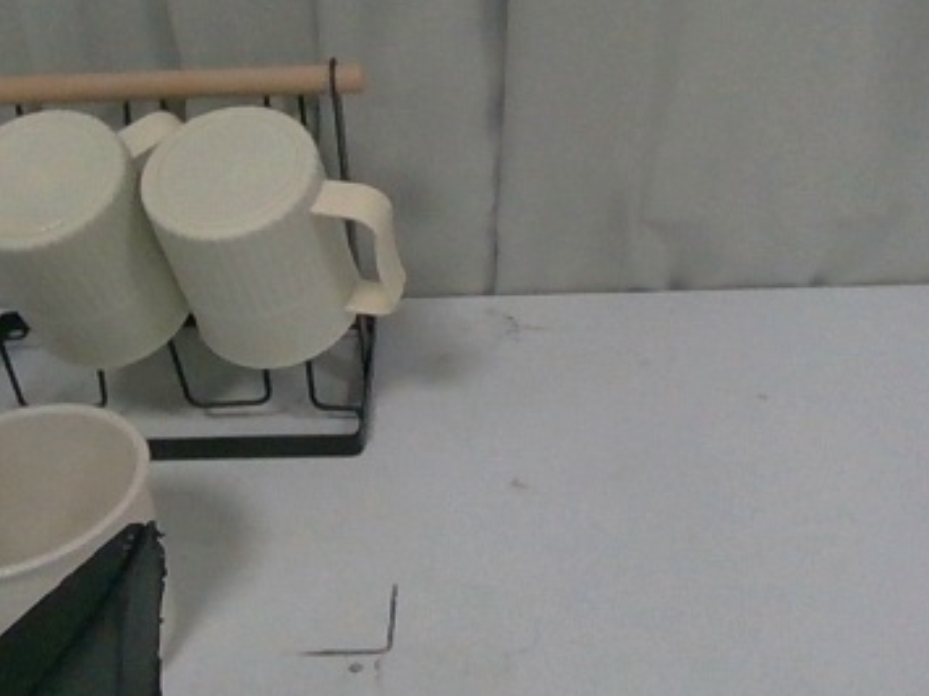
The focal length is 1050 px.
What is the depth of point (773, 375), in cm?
56.8
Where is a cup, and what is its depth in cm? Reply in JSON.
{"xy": [247, 215], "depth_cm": 42.0}
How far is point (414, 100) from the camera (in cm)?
55.4
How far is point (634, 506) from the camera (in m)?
0.48
